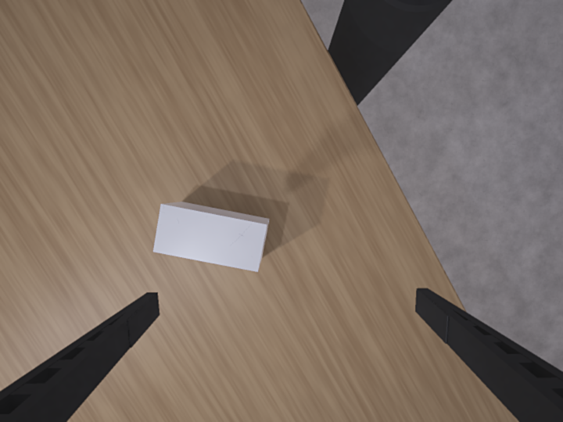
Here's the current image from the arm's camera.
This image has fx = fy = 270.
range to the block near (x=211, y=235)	207 millimetres
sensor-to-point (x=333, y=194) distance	246 millimetres
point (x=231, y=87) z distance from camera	239 millimetres
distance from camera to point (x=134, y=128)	242 millimetres
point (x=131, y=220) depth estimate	248 millimetres
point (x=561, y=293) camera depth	960 millimetres
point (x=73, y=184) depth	246 millimetres
